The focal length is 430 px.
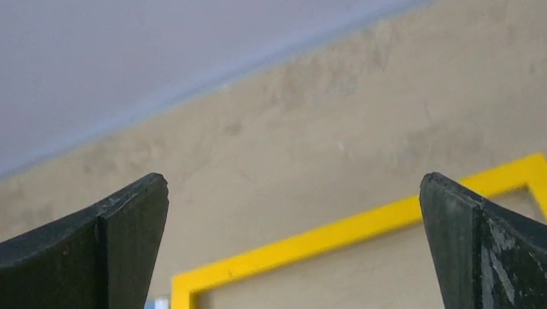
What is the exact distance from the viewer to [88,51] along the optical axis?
507 millimetres

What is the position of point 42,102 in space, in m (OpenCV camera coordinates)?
(-0.296, -0.067, 0.567)

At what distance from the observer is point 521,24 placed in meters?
0.399

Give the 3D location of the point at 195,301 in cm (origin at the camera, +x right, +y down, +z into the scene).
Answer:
(-7.1, 13.5, 40.5)

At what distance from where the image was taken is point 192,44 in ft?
1.681

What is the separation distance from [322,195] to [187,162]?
0.574 ft

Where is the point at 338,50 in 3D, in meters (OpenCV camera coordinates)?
(0.075, -0.119, 0.486)

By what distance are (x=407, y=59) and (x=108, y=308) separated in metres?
0.400

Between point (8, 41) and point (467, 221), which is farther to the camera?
point (8, 41)

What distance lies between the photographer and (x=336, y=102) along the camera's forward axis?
45.1 centimetres

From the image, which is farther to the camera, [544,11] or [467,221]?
[544,11]

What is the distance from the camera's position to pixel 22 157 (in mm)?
640

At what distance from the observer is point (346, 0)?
48.3cm

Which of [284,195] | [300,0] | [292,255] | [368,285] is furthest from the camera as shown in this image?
[300,0]

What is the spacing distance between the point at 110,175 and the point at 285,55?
0.858 feet

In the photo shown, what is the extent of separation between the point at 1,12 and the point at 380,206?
433 millimetres

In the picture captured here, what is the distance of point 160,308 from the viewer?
1.359 ft

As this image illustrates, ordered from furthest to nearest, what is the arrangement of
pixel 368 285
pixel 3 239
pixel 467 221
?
pixel 3 239 → pixel 368 285 → pixel 467 221

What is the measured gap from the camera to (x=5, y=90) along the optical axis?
0.545m

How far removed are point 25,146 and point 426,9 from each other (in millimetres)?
567

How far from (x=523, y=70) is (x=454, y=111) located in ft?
0.239

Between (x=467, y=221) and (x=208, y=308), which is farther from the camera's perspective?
(x=208, y=308)

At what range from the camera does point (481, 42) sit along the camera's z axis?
1.341 ft
